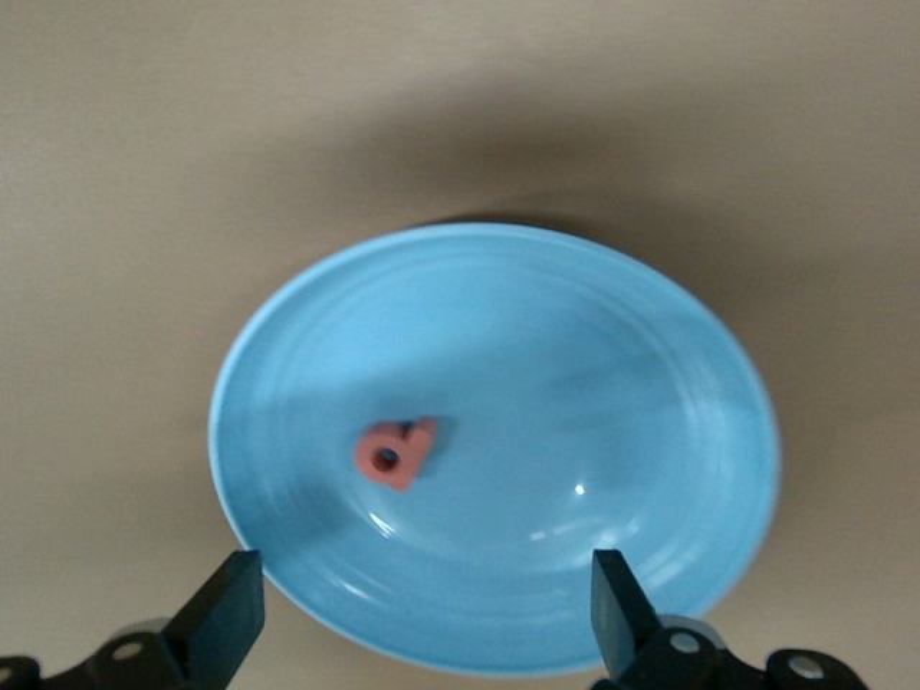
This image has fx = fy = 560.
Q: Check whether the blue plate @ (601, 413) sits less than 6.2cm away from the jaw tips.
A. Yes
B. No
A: B
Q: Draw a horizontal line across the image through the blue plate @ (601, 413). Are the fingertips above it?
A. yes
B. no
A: B
